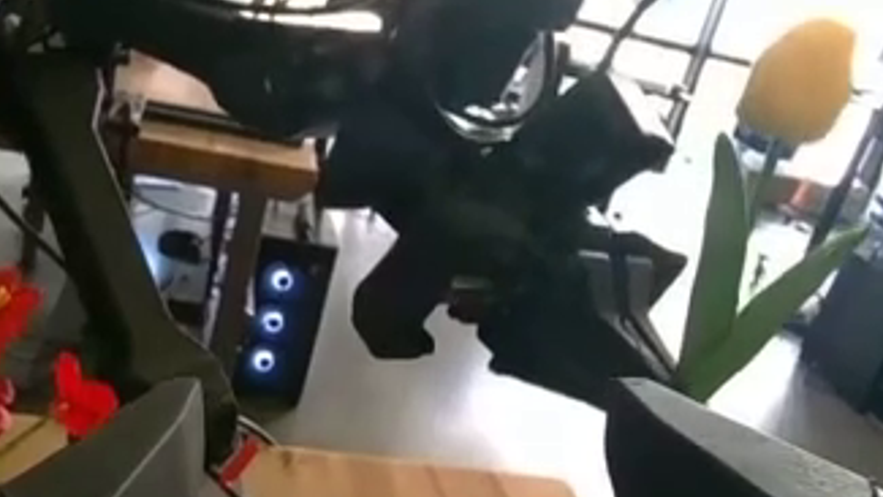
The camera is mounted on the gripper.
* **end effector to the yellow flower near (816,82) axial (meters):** 0.202
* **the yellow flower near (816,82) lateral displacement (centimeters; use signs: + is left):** -14.8
